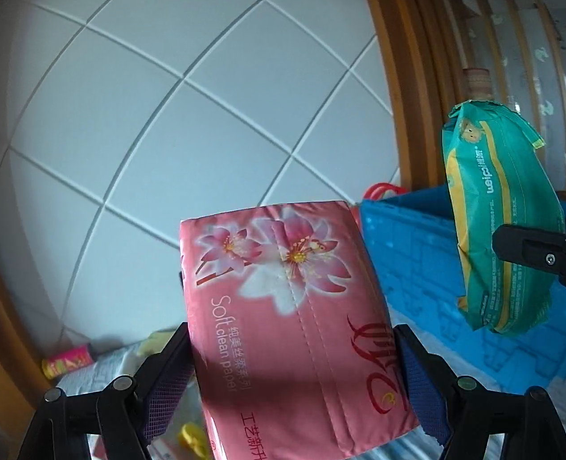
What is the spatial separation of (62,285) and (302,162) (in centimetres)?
87.4

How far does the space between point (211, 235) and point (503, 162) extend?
149 millimetres

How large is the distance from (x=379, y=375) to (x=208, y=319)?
0.206ft

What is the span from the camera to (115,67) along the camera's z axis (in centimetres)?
59.0

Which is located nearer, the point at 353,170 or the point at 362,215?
the point at 362,215

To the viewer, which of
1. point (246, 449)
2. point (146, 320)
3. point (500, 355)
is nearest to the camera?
point (246, 449)

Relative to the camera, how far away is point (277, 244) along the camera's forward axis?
10.7 cm

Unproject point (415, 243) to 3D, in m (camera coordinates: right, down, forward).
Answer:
(0.256, 0.023, 0.492)

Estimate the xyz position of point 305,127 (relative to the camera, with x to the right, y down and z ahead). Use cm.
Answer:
(7.0, -34.2, 87.2)

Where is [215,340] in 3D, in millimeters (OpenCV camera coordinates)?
(-23, 37, 86)

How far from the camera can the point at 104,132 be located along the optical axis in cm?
62.4

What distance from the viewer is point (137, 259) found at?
731 millimetres

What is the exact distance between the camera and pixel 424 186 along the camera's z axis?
1.003m

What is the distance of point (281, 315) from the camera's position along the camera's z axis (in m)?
0.091

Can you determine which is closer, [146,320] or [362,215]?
[362,215]

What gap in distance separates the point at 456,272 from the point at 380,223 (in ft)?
0.758

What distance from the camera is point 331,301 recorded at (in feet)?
0.310

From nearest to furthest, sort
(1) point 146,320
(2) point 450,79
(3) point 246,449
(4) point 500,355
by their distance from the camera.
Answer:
(3) point 246,449 → (4) point 500,355 → (1) point 146,320 → (2) point 450,79

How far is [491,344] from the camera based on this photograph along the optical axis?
1.074ft

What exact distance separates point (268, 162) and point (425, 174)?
63.6 centimetres

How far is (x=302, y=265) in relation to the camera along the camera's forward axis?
10.2 cm

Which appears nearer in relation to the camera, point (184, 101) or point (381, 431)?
point (381, 431)

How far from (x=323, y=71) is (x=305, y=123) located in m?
0.220
